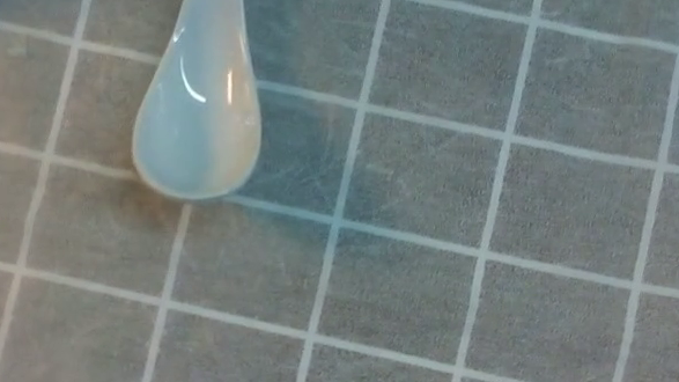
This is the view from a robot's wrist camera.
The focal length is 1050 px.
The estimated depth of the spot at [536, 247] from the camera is 0.35 metres.
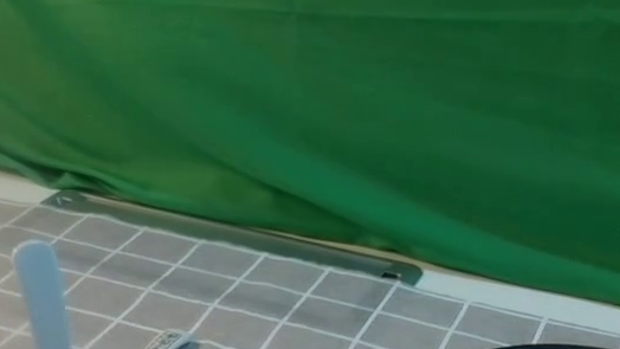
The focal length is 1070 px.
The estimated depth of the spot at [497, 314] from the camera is 0.68 metres.
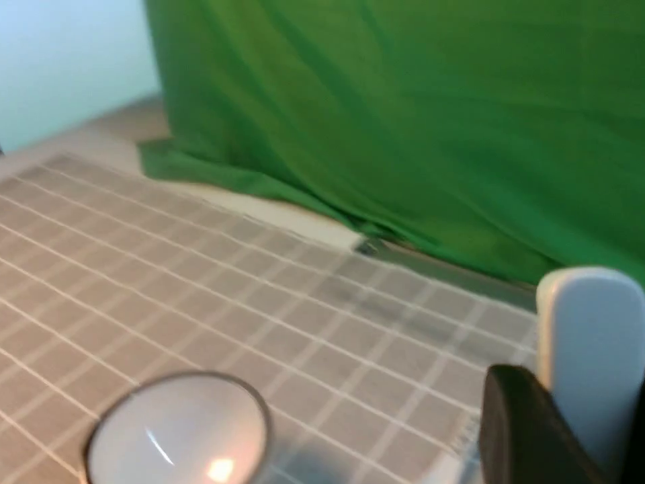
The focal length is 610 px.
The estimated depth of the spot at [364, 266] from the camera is 0.58 metres.
